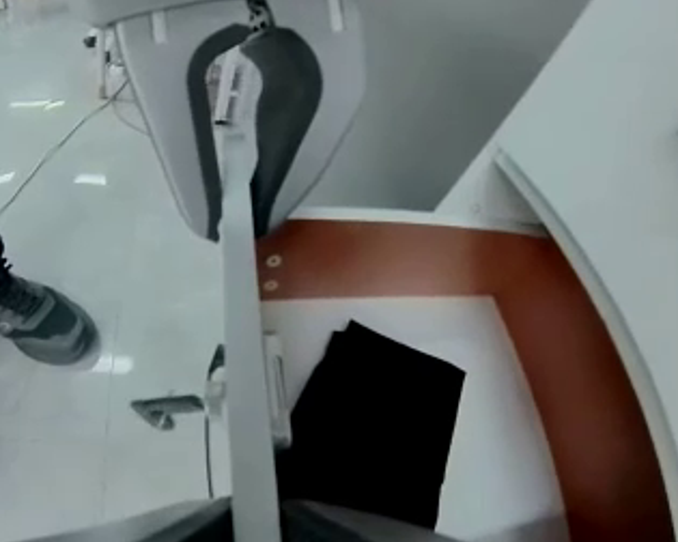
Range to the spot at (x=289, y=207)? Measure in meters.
0.157 m
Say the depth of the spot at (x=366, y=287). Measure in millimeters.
290 mm
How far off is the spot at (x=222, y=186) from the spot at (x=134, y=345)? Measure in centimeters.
42.5 cm
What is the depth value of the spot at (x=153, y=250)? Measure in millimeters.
561 mm
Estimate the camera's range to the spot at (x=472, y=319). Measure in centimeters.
32.0 cm
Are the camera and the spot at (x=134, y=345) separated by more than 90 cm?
no
